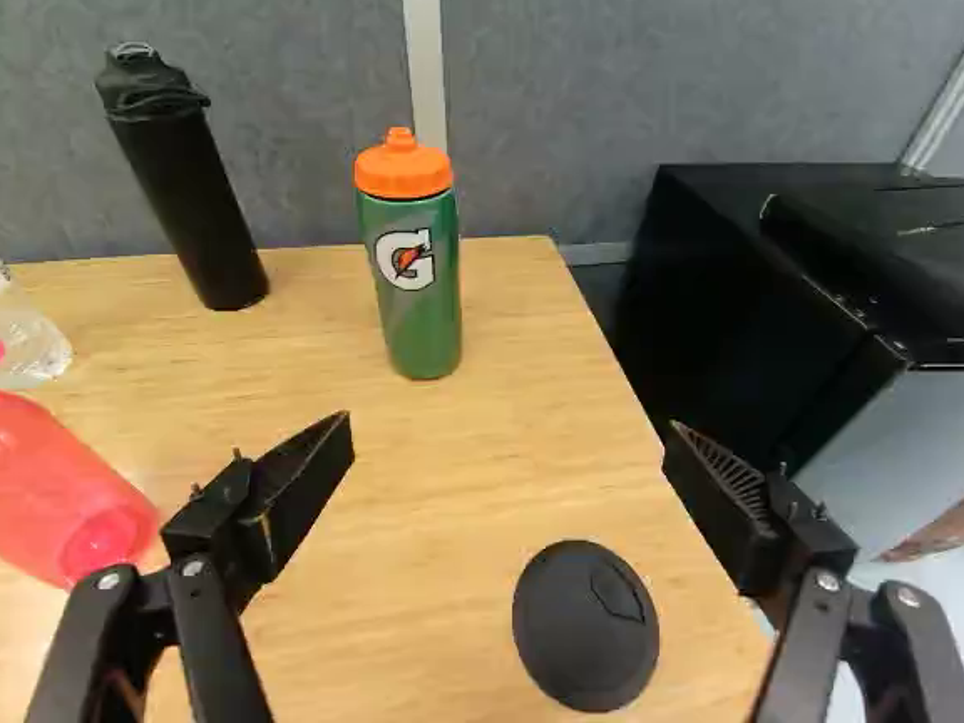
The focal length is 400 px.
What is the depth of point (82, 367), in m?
0.38
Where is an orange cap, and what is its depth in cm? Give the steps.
Location: (400, 169)
Endpoints: (355, 163), (449, 163)
Size in the image = 449 - 355 = 94 px
Physical size ~ 6.4 cm
Distance = focal length * physical size / size in the image = 400 * 6.4 / 94 = 27.2 cm
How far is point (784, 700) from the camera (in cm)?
7.8
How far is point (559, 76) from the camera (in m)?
0.52
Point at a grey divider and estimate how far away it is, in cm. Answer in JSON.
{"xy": [613, 49], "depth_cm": 50.7}
